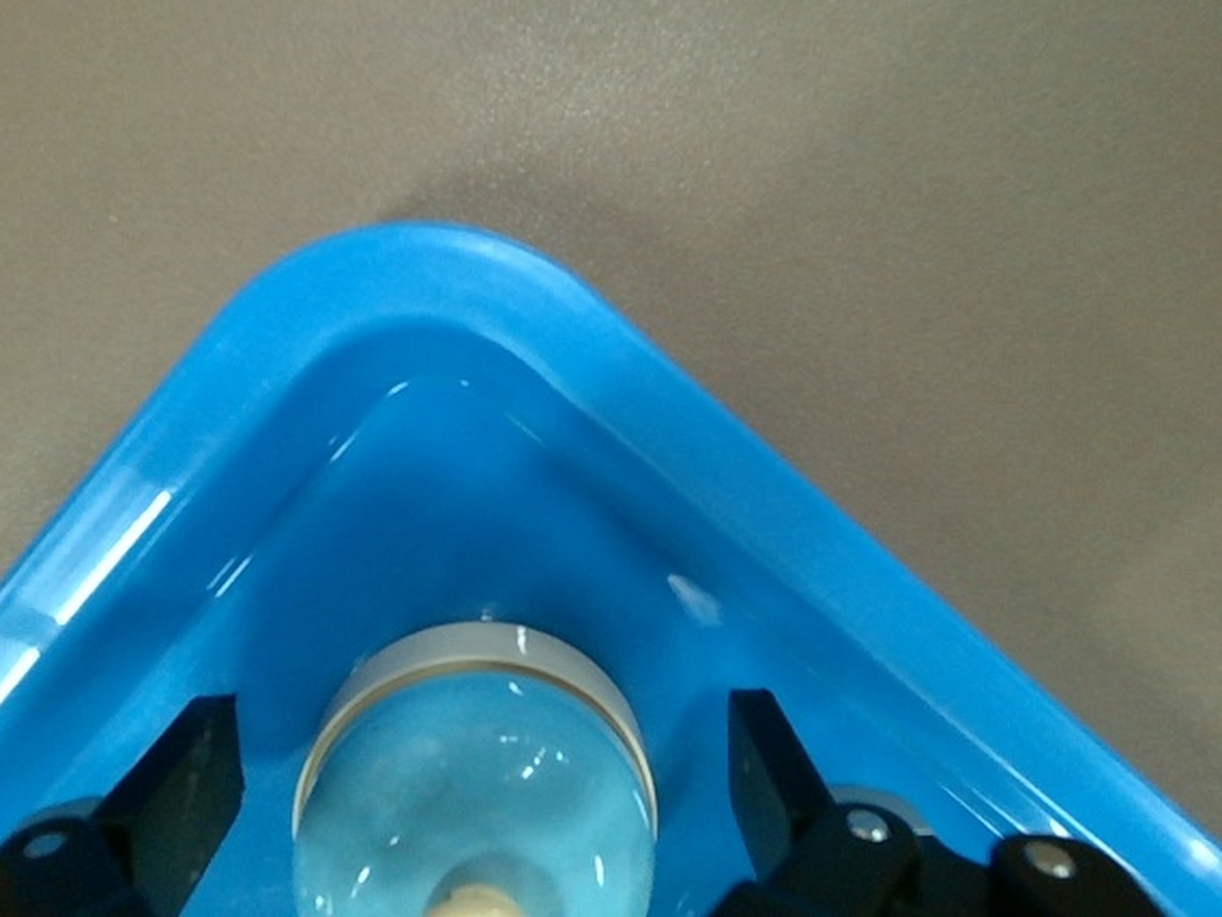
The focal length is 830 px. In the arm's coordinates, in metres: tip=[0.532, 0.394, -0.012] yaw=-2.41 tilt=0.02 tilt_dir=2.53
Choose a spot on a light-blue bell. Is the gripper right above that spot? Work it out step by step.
Light-blue bell: pixel (471, 789)
Where the gripper would land: (484, 707)
Error right in the image ≈ 0.000 m
Error up in the image ≈ 0.008 m (as if seen from straight overhead; perspective puts the point's pixel below the landing spot)
Image right, in the arm's axes = (cos(yaw), sin(yaw)) = (cos(-2.41), sin(-2.41)) = (-0.744, -0.668)
Image up, in the arm's axes = (-sin(yaw), cos(yaw)) = (0.668, -0.744)
Move = error right × image right + error up × image up = 0.000 × (-0.744, -0.668) + 0.008 × (0.668, -0.744) = (0.005, -0.006) m
Goal = tip + move = (0.532, 0.394) + (0.005, -0.006) = (0.537, 0.388) m
Length of the move = √(0.005² + (-0.006)²) = 0.008 m
Lined up (within 0.02 m)? 0.008 < 0.02, so yes
